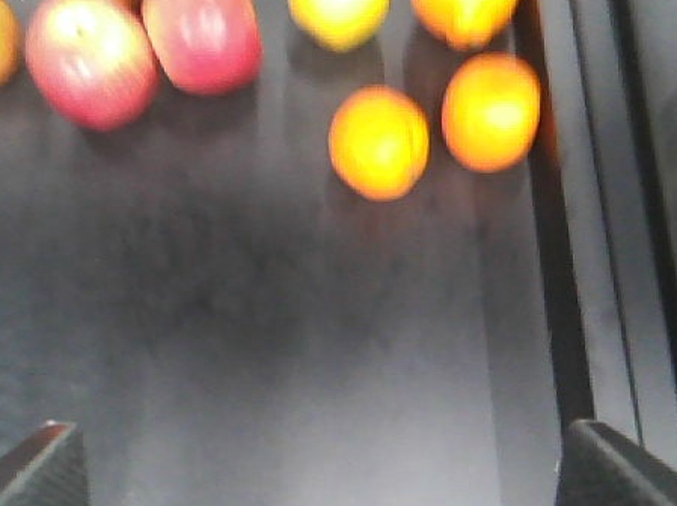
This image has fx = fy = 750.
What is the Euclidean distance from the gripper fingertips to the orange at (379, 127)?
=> Approx. 443 mm
